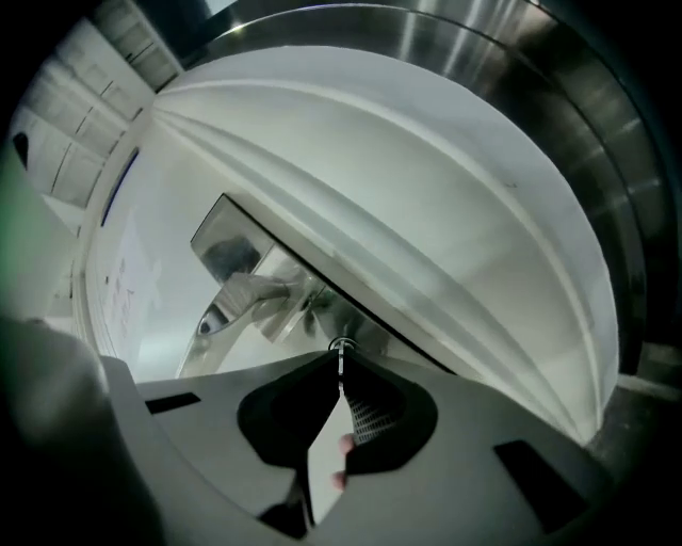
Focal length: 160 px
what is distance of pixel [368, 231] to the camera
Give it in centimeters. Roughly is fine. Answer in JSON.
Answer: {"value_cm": 10}
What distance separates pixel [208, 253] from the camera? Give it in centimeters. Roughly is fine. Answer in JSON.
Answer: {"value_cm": 14}
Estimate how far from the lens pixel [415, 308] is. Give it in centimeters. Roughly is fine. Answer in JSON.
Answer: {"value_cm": 10}
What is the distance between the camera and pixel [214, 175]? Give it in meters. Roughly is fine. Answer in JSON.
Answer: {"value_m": 0.15}
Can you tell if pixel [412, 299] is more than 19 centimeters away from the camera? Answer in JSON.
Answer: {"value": false}
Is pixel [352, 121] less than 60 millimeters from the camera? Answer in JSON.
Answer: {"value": false}
